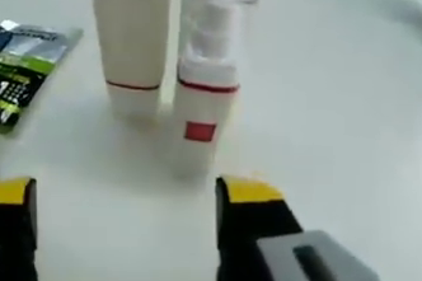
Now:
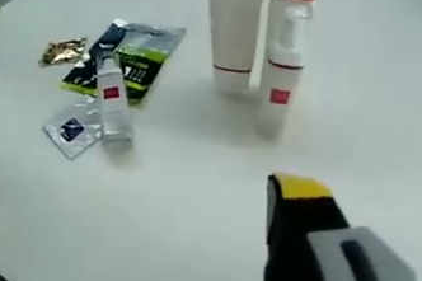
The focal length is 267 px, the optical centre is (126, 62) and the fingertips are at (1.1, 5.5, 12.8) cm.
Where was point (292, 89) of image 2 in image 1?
[220, 120]
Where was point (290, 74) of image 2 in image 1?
[217, 97]
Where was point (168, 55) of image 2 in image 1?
[56, 64]
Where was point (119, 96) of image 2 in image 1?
out of view
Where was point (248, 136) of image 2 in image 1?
[159, 178]
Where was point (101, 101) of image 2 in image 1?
out of view
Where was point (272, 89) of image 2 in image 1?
[188, 122]
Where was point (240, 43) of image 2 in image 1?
[141, 46]
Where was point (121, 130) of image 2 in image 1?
out of view
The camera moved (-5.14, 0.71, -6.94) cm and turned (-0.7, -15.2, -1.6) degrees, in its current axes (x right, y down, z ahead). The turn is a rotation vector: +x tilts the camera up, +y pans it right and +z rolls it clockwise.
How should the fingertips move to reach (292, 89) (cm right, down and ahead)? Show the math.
Match in image 1: (220, 120)
Lens distortion: significant, but it mostly cancels in the depth
Corrected for the turn = (220, 120) rotated by (0.7, 15.2, 1.6) degrees = (308, 129)
Shift in y = 129 − 89 = 40 px
Pixels from centre = 129 − 62 = 67 px
Depth = (focal length × move down − pixels from centre × move ahead) ÷ shift = (267 × 0.71 − 67 × (-6.94)) ÷ 40 = (189.57 − (-464.98)) ÷ 40 = 654.55 ÷ 40 = 16.4 cm
Right of the camera ≈ 11.9 cm
Down from the camera ≈ 2.0 cm
Offset = (right, down, depth) − fingertips = (11.9, 2.0, 16.4) − (1.1, 5.5, 12.8) = (10.8, -3.5, 3.6) cm
Between the fingers? no
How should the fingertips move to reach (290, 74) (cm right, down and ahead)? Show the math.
Match in image 1: (217, 97)
Lens distortion: significant, but it mostly cancels in the depth
Corrected for the turn = (217, 97) rotated by (0.7, 15.2, 1.6) degrees = (305, 102)
Shift in y = 102 − 74 = 28 px
Pixels from centre = 102 − 62 = 40 px
Depth = (focal length × move down − pixels from centre × move ahead) ÷ shift = (267 × 0.71 − 40 × (-6.94)) ÷ 28 = (189.57 − (-277.6)) ÷ 28 = 467.17 ÷ 28 = 16.7 cm
Right of the camera ≈ 11.8 cm
Down from the camera ≈ 0.9 cm
Offset = (right, down, depth) − fingertips = (11.8, 0.9, 16.7) − (1.1, 5.5, 12.8) = (10.7, -4.6, 3.9) cm
Between the fingers? no
